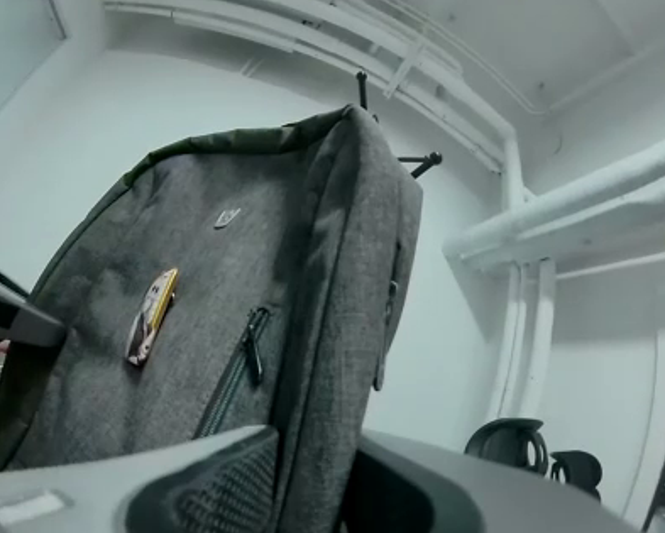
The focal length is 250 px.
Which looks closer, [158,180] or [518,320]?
[158,180]

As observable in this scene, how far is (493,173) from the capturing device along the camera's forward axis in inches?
73.62

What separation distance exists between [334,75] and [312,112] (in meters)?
0.470

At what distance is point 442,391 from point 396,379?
361 millimetres

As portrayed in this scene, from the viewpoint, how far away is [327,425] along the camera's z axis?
0.081 m

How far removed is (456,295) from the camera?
158.8 centimetres

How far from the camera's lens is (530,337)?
1.195 metres

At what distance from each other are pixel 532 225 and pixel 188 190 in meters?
1.452

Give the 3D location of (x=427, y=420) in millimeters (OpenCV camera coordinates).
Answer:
(574, 883, 1299)

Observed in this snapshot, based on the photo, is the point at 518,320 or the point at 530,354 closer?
the point at 530,354

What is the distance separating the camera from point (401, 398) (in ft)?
4.185

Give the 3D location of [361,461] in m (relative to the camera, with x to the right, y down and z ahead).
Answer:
(0.012, 0.068, 0.075)

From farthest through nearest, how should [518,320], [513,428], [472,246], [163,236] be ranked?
[472,246] → [518,320] → [513,428] → [163,236]

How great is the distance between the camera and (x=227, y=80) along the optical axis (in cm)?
136.6

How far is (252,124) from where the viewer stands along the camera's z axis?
134.1cm

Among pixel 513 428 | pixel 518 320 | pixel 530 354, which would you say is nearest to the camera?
pixel 513 428

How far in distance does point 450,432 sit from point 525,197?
4.752 feet

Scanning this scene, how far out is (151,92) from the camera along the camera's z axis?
1.175 metres

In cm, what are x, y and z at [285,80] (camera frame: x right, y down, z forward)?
(-28.6, -123.9, 151.1)

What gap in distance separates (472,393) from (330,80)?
234.5 cm

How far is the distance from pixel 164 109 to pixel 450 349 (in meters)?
2.209

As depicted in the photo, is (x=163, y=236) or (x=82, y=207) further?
(x=82, y=207)

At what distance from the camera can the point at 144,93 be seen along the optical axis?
45.61 inches
